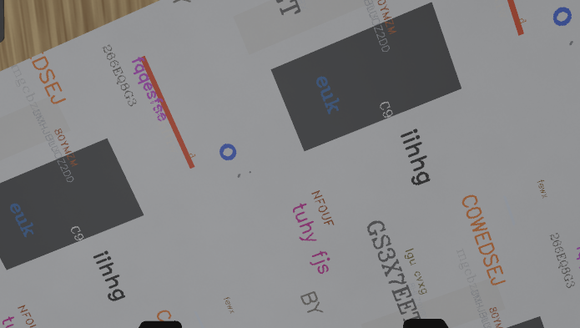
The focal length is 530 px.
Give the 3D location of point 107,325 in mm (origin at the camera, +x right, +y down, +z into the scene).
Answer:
(-83, 73, 239)

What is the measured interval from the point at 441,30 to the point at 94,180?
0.512 ft

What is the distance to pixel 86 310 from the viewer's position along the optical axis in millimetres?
238

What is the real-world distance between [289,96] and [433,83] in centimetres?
5.8

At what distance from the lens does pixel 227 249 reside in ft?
0.756

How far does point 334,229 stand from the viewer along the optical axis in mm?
228

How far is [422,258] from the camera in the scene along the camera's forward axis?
9.03 inches

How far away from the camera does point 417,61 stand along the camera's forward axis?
0.700 feet

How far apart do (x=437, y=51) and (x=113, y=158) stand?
140 millimetres

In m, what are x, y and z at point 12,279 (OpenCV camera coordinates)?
(-0.124, 0.051, 0.236)

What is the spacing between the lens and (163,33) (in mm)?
214

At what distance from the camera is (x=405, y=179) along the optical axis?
8.77 inches

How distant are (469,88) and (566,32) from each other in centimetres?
4.2

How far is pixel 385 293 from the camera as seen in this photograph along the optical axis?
9.16 inches

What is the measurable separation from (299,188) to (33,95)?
11.7cm

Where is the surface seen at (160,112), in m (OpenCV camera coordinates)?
(-0.054, -0.021, 0.220)

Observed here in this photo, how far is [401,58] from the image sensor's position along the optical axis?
0.700ft
